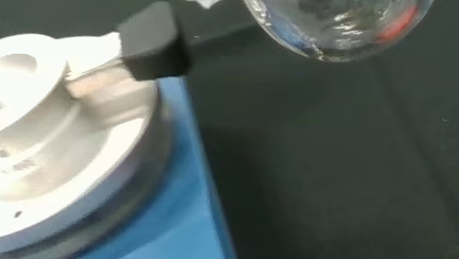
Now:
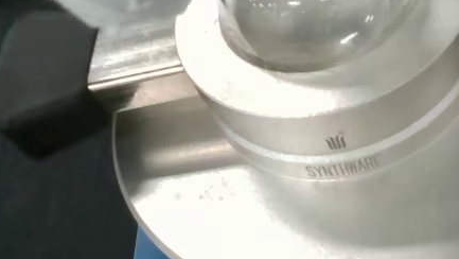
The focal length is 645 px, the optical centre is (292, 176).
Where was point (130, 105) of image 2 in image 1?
out of view
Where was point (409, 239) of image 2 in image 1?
[48, 193]
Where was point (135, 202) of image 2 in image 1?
out of view
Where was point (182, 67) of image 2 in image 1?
out of view
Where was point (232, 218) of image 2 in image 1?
out of view
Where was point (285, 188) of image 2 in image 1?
out of view
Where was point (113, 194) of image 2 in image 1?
out of view
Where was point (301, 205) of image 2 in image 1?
out of view
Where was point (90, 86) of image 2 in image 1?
out of view
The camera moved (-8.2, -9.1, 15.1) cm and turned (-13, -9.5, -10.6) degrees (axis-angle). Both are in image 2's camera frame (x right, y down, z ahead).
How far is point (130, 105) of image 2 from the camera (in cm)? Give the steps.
Same point in image 1: out of view, so can't triangulate
Depth ≈ 18.2 cm
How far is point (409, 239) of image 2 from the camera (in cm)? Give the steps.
Same point in image 1: (48, 193)
Lens distortion: small
With the camera's turn undone = (48, 193) rotated by (13, 9.5, 10.6) degrees = (174, 13)
Shift in x = 174 - 409 = -235 px
Pixels from centre = 174 - 292 = -118 px
Depth = (focal length · move right - pixels from centre · move ahead) / shift = (645 · (-8.2) - (-118) · 15.1) / (-235) = (-5289 - (-1781.8)) / (-235) = -3507.2 / (-235) = 14.9 cm
